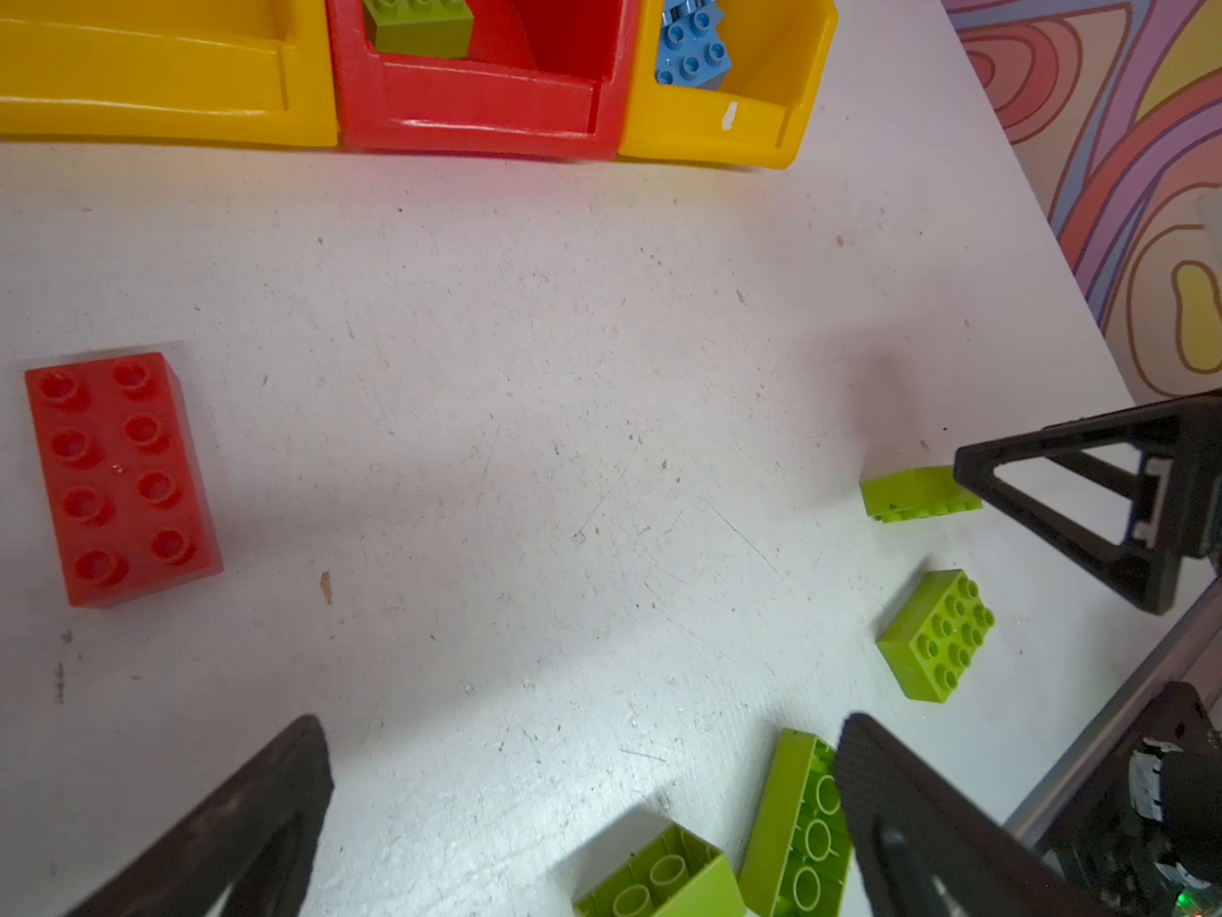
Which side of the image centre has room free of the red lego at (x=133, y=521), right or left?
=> right
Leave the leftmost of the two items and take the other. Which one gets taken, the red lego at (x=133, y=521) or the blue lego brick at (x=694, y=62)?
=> the blue lego brick
